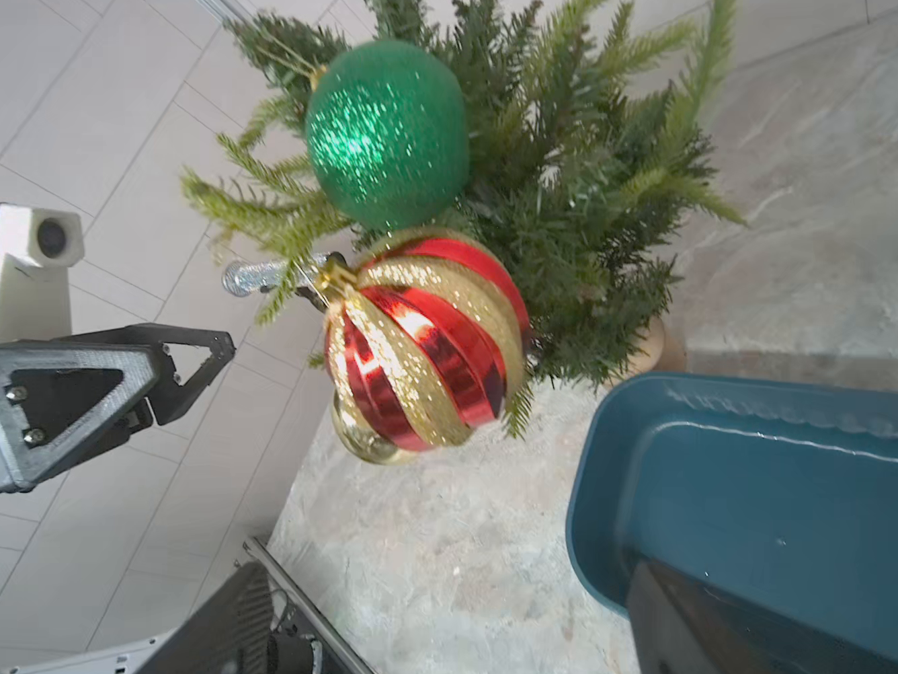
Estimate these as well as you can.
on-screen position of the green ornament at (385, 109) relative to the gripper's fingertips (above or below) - Above.
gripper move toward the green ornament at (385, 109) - Left 0.8 inches, then up 3.1 inches, then forward 3.4 inches.
